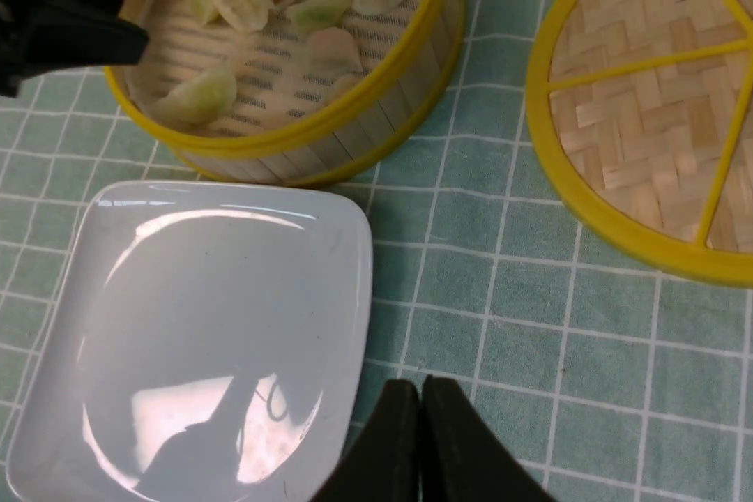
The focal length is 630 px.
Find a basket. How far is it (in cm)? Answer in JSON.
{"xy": [295, 141], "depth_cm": 39.6}
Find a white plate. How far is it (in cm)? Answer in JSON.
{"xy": [192, 396], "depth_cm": 42.8}
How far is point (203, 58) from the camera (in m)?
0.48
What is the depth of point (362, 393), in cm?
39.7
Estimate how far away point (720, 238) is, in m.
0.35
